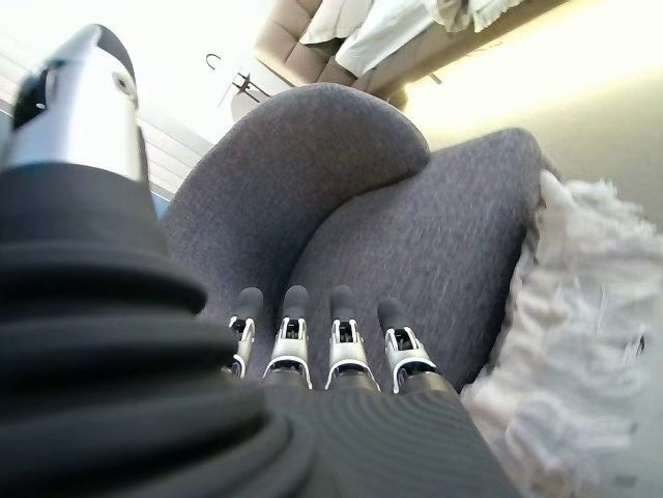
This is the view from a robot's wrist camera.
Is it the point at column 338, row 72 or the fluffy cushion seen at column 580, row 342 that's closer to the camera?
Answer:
the fluffy cushion seen at column 580, row 342
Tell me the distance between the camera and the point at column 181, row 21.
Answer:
around 1.57 m
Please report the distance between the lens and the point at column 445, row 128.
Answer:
around 1.24 m
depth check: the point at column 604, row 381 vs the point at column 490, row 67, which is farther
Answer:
the point at column 490, row 67
